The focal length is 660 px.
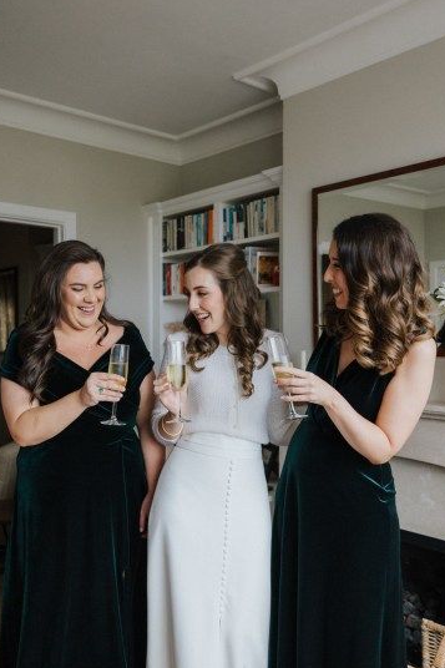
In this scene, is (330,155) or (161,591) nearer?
(161,591)

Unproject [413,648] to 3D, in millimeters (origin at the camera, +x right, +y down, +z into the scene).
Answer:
(831, 1371, 2859)

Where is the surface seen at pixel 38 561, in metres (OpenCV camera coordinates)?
(-0.54, 0.66, 1.89)

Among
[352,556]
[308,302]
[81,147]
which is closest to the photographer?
[352,556]

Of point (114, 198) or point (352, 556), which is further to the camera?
point (114, 198)

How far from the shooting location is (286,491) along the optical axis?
5.77 ft

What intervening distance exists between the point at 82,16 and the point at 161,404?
208 cm

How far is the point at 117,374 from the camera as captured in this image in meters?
1.64

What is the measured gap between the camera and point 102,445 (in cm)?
194

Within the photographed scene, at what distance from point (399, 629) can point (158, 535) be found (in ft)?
2.20

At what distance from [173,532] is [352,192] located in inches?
83.7

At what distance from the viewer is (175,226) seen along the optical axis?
4.82 meters

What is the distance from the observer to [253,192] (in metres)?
4.14

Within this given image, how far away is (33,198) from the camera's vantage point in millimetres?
4394

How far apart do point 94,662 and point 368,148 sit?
8.34 feet

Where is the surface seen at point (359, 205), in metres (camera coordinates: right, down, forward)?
(0.68, -0.64, 3.29)

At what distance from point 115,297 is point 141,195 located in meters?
0.82

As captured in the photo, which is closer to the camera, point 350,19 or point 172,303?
point 350,19

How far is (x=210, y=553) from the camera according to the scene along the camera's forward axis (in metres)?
1.78

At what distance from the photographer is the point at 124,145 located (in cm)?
484

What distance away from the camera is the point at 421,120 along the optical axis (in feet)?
9.86

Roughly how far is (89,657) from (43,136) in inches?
138

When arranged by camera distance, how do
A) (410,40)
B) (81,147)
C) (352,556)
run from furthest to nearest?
(81,147) > (410,40) > (352,556)
